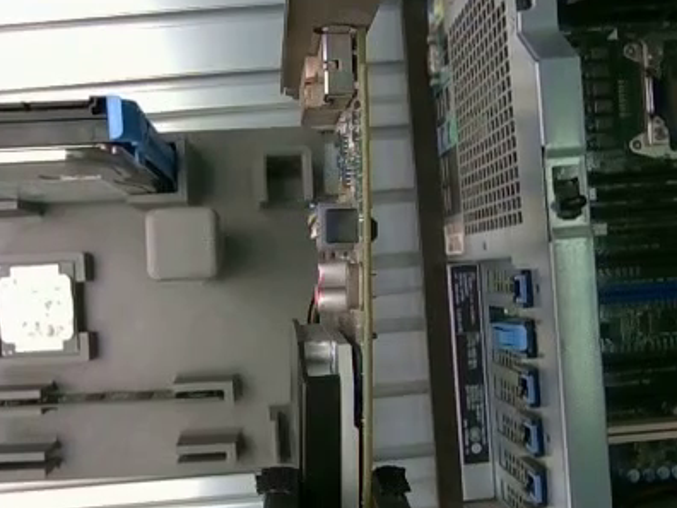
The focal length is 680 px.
Q: Tell me: the surface at column 595, row 88 or the gpu at pixel column 327, row 416, which is nearer the camera?
A: gpu at pixel column 327, row 416
Q: How far off is the surface at column 14, row 293 from whoever took this picture? [cm] Leave out the unit.
A: 38.1
Q: Find the distance between the surface at column 134, row 303 and the camera. [cm] Leave out the unit.
A: 40.3
Q: Can you tell if the surface at column 110, row 375 is closer to the camera than the surface at column 479, row 79? Reply YES or NO.
A: NO
